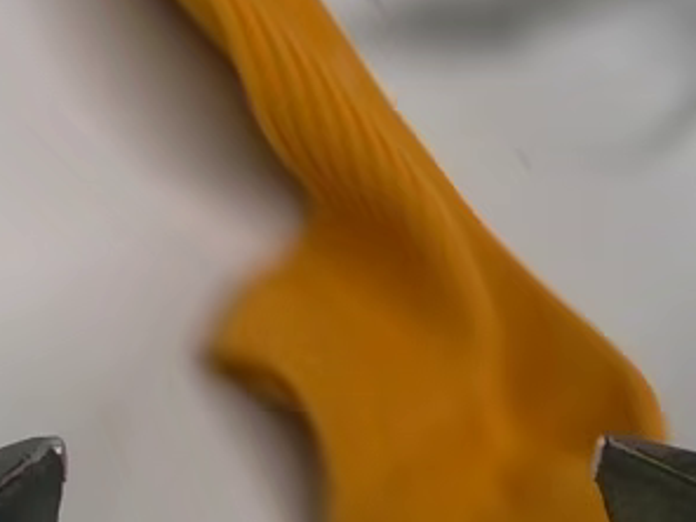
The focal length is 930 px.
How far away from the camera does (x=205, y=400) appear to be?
155 mm

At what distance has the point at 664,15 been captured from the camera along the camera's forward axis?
1.150 feet

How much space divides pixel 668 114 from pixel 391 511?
0.202 m

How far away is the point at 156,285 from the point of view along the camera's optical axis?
16.4cm

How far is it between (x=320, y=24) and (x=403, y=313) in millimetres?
73

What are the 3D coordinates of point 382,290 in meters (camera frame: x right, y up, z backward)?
(0.006, -0.006, -0.175)

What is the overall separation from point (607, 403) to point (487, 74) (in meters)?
0.119

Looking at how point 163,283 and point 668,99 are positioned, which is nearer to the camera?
point 163,283

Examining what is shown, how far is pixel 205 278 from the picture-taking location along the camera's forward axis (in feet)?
0.560

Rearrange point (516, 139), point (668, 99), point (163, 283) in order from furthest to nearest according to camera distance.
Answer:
point (668, 99) → point (516, 139) → point (163, 283)

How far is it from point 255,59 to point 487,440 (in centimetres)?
8.3

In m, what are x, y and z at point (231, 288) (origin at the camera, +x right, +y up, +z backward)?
(-0.022, -0.005, -0.173)

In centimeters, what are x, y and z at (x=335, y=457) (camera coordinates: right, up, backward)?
(-0.2, -3.3, -15.4)

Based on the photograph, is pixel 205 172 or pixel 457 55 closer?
pixel 205 172

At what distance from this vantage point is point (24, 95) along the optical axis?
176 mm

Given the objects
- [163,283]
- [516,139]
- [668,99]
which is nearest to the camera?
[163,283]

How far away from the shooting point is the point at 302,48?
0.595 feet

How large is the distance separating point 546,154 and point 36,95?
139mm

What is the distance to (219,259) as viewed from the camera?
0.175 meters

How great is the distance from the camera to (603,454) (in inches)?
4.19

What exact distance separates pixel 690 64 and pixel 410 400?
223mm

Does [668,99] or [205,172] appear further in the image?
[668,99]

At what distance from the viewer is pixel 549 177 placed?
9.96 inches
